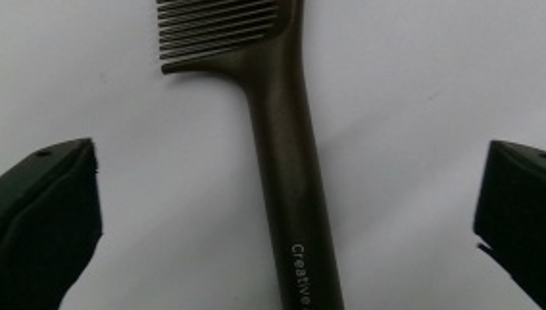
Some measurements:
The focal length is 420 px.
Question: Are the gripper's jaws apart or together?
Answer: Wide apart

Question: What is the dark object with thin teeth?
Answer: It is a comb with a long handle.

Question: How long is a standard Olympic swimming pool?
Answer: An Olympic swimming pool is 50 metres long.

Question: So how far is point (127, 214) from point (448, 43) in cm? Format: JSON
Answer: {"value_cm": 11.9}

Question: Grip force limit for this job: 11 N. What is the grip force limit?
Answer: 11 N

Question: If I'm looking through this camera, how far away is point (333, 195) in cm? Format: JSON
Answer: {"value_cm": 13.6}

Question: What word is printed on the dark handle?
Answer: The word "Creative" is printed on it in pale letters.

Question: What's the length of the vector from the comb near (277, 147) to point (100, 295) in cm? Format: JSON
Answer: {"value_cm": 7.8}

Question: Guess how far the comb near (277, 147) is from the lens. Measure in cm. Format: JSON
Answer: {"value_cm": 12.3}

